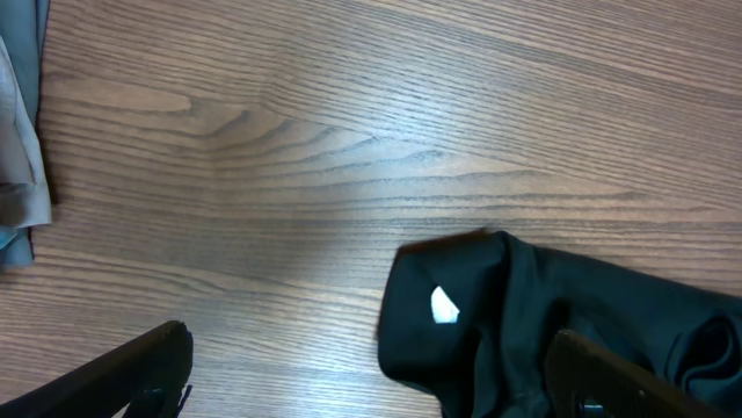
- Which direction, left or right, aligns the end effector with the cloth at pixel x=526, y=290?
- Right
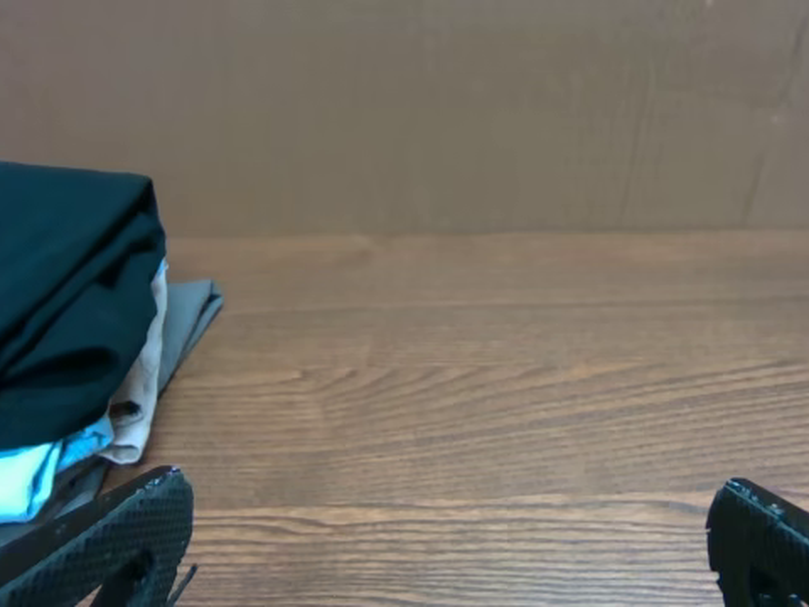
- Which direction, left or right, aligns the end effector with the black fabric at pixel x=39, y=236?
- Left
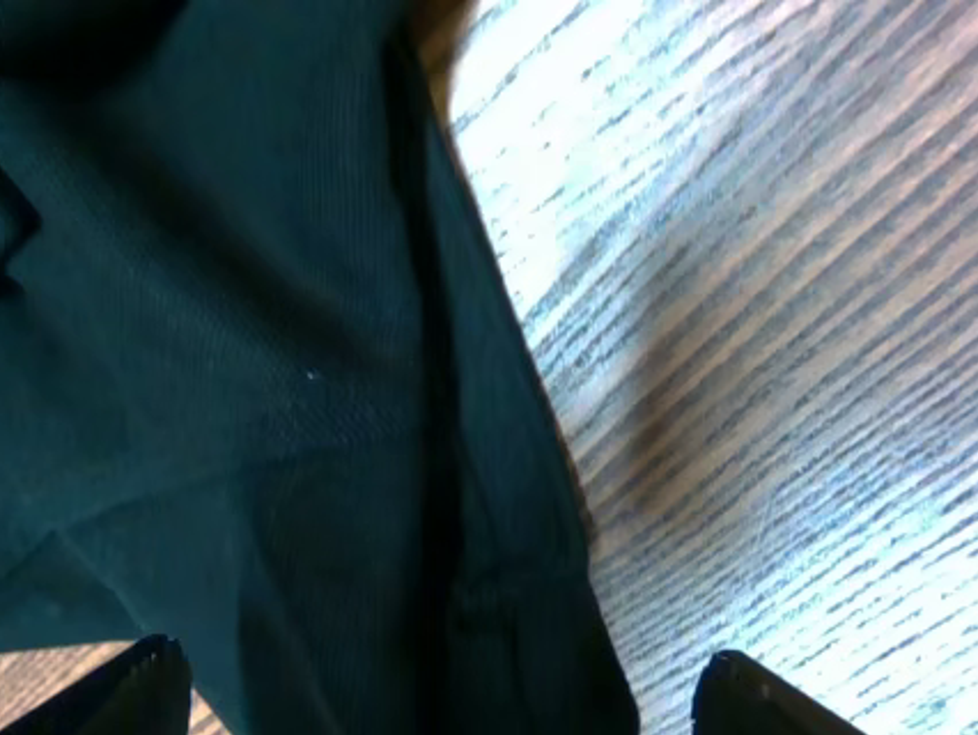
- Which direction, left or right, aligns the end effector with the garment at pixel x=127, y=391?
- Left
